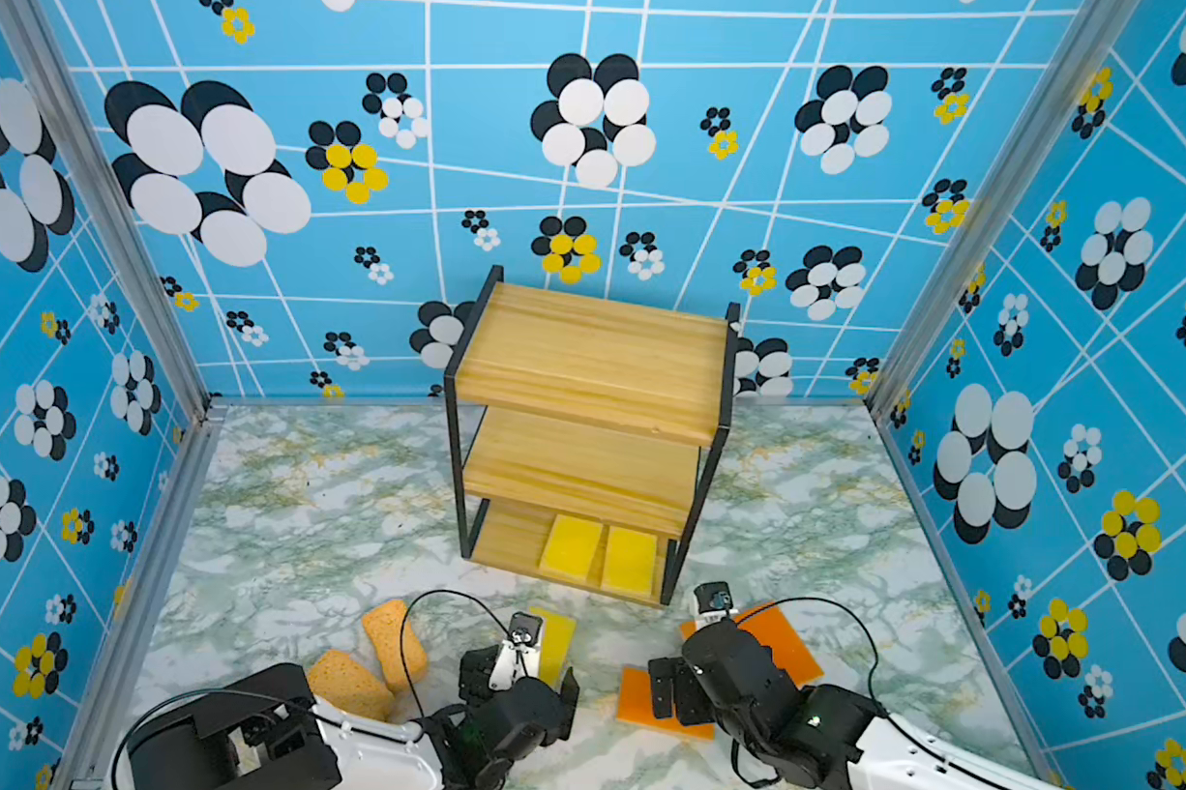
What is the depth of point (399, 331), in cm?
117.0
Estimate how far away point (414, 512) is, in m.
1.083
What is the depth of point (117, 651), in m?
0.999
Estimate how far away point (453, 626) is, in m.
0.970
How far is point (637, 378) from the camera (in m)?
0.772
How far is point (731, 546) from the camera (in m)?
1.047
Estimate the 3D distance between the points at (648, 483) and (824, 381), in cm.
53.1
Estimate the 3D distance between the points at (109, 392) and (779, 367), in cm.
105.6
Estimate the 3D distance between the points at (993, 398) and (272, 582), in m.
1.046
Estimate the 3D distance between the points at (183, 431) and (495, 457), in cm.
63.5
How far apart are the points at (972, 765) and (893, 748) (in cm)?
5.1
